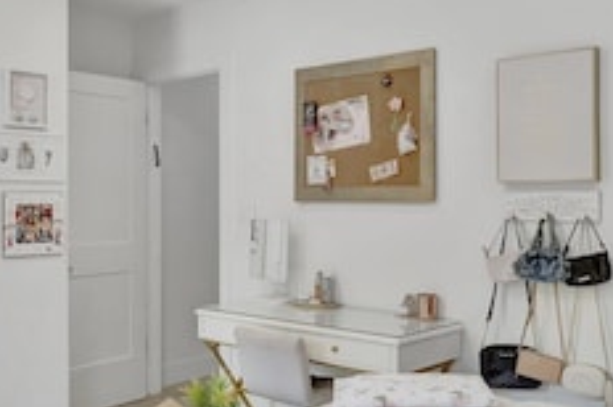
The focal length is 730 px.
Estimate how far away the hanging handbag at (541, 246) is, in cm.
293.2
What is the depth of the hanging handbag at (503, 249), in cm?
311.3
